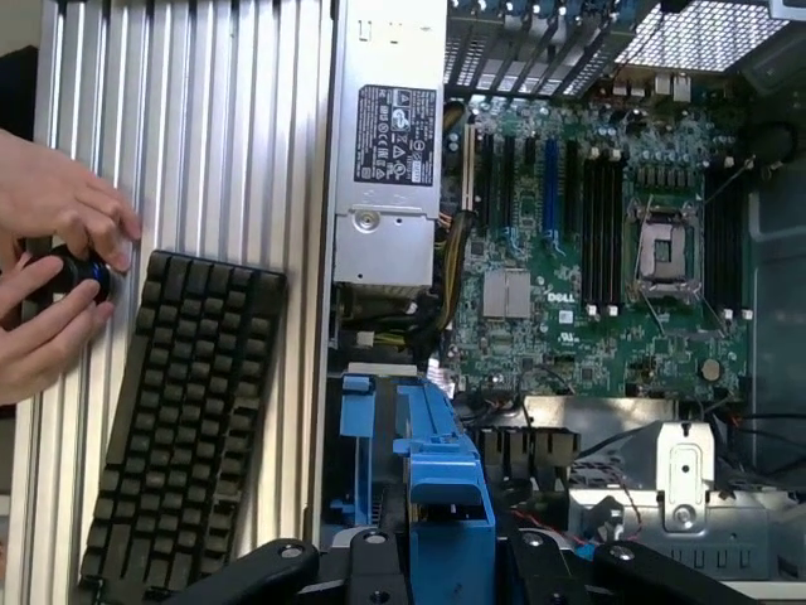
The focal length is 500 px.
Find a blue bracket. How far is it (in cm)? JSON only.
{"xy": [451, 542], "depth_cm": 10.2}
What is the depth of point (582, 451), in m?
0.470
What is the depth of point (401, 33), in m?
0.321
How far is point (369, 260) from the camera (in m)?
0.314
